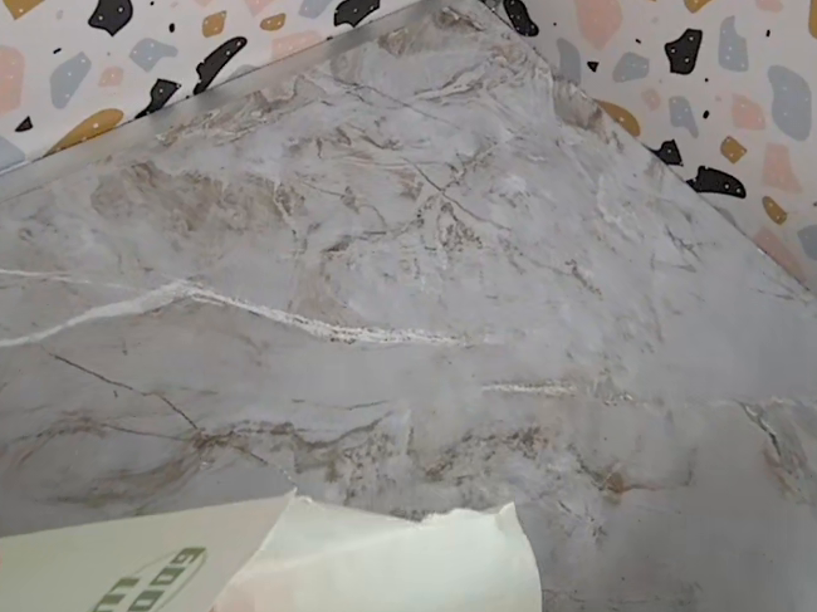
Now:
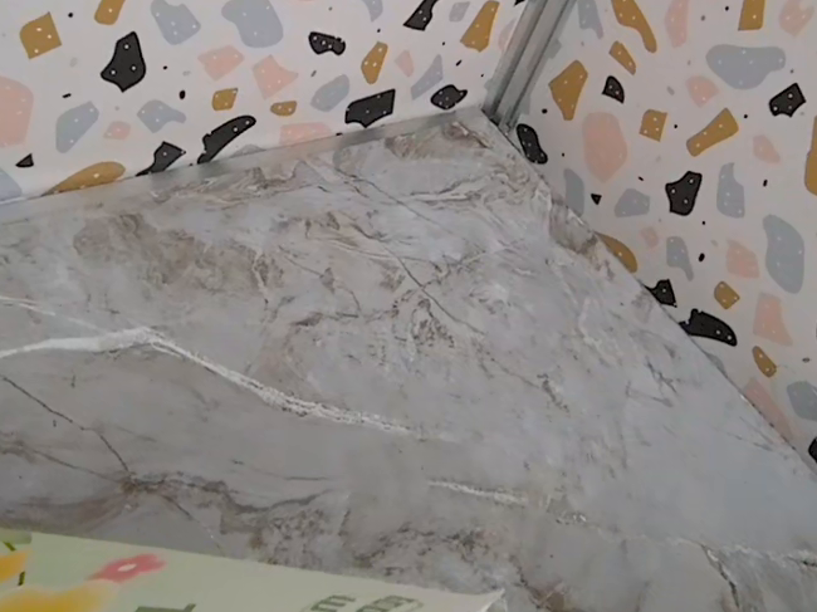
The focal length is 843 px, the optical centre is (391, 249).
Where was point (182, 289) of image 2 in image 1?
[209, 234]
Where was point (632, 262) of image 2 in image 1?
[636, 126]
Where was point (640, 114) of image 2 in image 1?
out of view
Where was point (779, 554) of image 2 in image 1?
[811, 399]
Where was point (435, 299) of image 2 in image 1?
[456, 201]
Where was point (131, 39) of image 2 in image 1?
out of view
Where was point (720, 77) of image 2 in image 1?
out of view
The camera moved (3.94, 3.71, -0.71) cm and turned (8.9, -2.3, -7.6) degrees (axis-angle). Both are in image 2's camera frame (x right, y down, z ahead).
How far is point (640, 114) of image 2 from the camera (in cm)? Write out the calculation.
Same point in image 1: out of view, so can't triangulate
Depth by eye ≈ 76.3 cm
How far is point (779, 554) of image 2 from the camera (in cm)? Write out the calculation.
Same point in image 1: (811, 399)
Lens distortion: small, but non-square pixels can throw off triangulation
Depth by eye ≈ 57.6 cm
